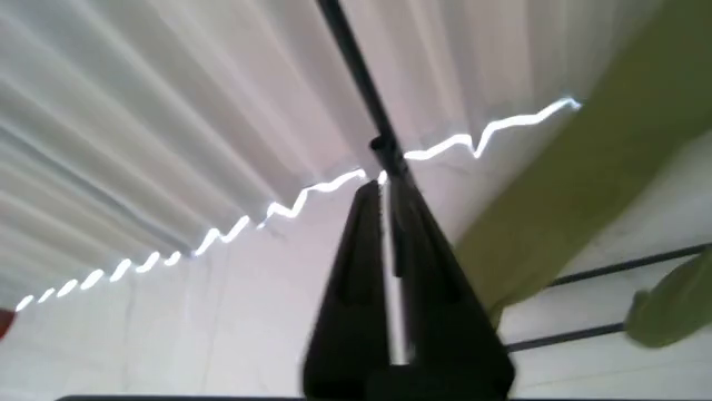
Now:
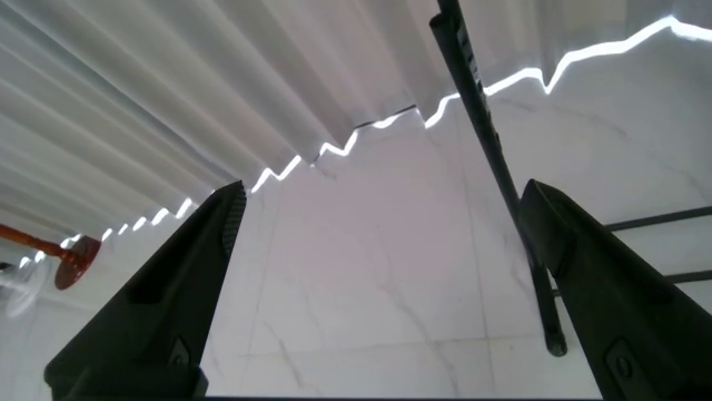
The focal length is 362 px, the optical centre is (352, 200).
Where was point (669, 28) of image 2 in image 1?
[569, 104]
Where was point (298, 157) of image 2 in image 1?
[246, 218]
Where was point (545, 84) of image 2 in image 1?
[474, 149]
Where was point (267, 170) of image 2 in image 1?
[213, 231]
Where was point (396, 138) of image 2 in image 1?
[342, 199]
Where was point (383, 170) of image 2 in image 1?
[330, 230]
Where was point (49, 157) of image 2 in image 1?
out of view
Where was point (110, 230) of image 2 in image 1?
[31, 297]
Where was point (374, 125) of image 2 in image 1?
[320, 188]
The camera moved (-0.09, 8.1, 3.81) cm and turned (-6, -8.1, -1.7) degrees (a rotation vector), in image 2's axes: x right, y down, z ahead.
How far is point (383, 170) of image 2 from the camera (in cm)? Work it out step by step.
Same point in image 1: (330, 230)
Lens distortion: small
With the camera's turn undone = (330, 230) rotated by (6, 8.1, 1.7) degrees = (381, 192)
Disparity in y = 192 - 170 = 22 px
Pixels from centre = 192 - 200 = -8 px
Depth = (focal length × move down - pixels from centre × move ahead) / disparity = (362 × 8.1 - (-8) × 3.81) / 22 = (2932.2 - (-30.48)) / 22 = 2962.68 / 22 = 134.7 cm
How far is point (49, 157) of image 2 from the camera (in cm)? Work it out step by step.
Same point in image 1: out of view, so can't triangulate
Depth by eye ≈ 157.1 cm
